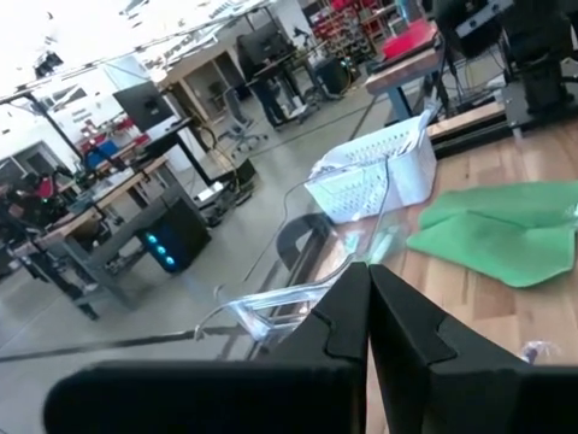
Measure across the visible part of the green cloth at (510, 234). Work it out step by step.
Physical span ≈ 18.4 cm
Edge pixels: (409, 237), (574, 233)
Span in the image = sqrt((574 - 409)^2 + (237 - 233)^2) = 165 px
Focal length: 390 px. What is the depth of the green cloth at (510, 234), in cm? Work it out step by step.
Distance from the camera = focal length * physical span / span in the image = 390 * 18.4 / 165 = 43.5 cm
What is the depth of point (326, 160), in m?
0.70
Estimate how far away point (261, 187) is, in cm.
424.2
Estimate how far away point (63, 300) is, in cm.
407.9
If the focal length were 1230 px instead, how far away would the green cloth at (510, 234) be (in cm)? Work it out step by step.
Distance from the camera = focal length * physical span / span in the image = 1230 * 18.4 / 165 = 137.2 cm
